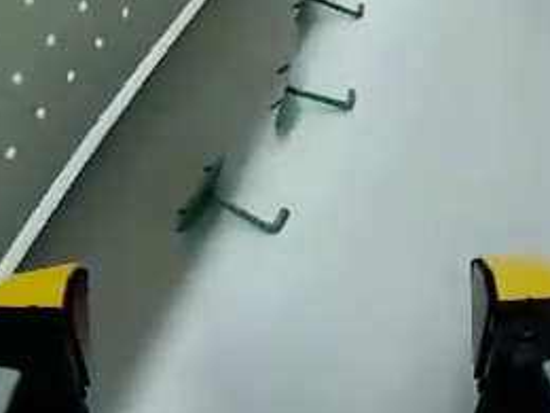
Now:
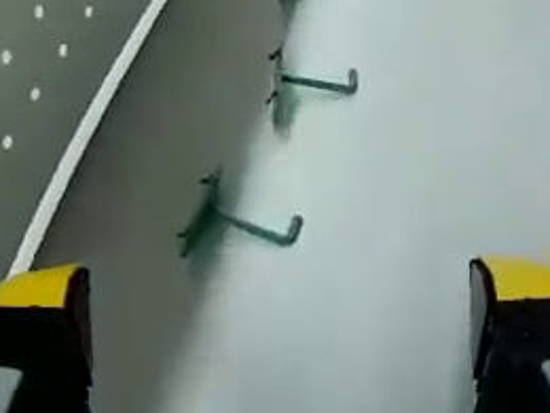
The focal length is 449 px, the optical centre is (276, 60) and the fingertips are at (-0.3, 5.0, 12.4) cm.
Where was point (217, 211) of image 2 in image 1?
[215, 195]
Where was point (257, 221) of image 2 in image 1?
[250, 209]
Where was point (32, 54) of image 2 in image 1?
[42, 77]
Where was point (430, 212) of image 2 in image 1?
[412, 220]
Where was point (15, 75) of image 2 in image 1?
[24, 94]
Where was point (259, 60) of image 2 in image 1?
[268, 72]
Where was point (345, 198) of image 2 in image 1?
[338, 199]
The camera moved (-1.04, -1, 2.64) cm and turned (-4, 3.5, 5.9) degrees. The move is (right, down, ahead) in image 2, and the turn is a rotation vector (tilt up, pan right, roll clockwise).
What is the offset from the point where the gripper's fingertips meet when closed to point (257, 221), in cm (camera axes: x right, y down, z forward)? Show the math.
Match in image 1: (250, 209)
Lens distortion: small
Corrected for the turn = (250, 209) rotated by (4, -3.5, -5.9) degrees = (237, 179)
Parallax in y = 179 - 221 = -42 px
Pixels from centre = 179 - 60 = 119 px
Depth = (focal length * move down - pixels from centre * move ahead) / parallax = (449 * (-1) - 119 * 2.64) / (-42) = (-449 - 314.16) / (-42) = -763.16 / (-42) = 18.2 cm
Right of the camera ≈ -0.8 cm
Down from the camera ≈ 6.8 cm
From the fingertips = (right, down, depth) - fingertips = (-0.8, 6.8, 18.2) - (-0.3, 5.0, 12.4) = (-0.5, 1.8, 5.8) cm
Is that point where the fingertips would close? no
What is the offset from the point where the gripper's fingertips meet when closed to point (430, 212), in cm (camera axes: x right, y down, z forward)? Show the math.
Match in image 1: (412, 220)
Lens distortion: noticeable, but triangulation still works here
Corrected for the turn = (412, 220) rotated by (4, -3.5, -5.9) degrees = (394, 170)
Parallax in y = 170 - 212 = -42 px
Pixels from centre = 170 - 60 = 110 px
Depth = (focal length * move down - pixels from centre * move ahead) / parallax = (449 * (-1) - 110 * 2.64) / (-42) = (-449 - 290.4) / (-42) = -739.4 / (-42) = 17.6 cm
Right of the camera ≈ 6.6 cm
Down from the camera ≈ 6.5 cm
From the fingertips = (right, down, depth) - fingertips = (6.6, 6.5, 17.6) - (-0.3, 5.0, 12.4) = (6.9, 1.5, 5.2) cm
Is that point where the fingertips would close? no
